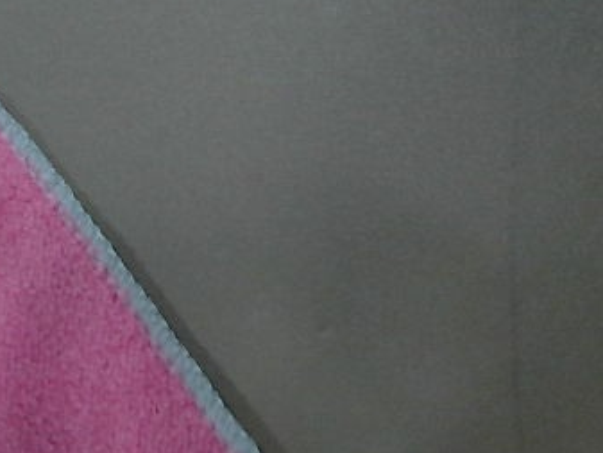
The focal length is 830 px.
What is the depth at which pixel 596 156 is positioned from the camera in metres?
0.16

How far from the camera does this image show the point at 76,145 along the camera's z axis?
0.20 m

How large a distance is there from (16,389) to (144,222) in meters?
0.05

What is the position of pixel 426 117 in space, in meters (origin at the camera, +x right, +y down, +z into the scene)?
(0.026, -0.023, 0.174)

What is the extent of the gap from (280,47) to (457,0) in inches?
1.52

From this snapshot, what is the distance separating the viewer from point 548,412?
164 mm

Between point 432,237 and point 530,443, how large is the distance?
0.04m

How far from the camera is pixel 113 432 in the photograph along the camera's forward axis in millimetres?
184

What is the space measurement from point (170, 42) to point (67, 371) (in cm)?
8.1

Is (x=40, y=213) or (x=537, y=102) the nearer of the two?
(x=537, y=102)

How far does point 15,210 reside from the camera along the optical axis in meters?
0.20

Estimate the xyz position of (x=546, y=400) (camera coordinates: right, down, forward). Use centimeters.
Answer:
(4.6, 3.3, 16.4)

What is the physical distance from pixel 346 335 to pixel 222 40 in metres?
0.07

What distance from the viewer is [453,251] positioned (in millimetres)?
171

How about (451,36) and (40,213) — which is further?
(40,213)

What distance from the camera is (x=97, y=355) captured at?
0.19 meters

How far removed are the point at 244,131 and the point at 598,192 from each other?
74 millimetres

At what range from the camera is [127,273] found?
189 millimetres

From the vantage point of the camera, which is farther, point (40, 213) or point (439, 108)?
point (40, 213)

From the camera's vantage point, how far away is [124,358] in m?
0.18

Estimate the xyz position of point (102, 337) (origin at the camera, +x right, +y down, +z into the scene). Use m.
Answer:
(-0.046, 0.026, 0.187)
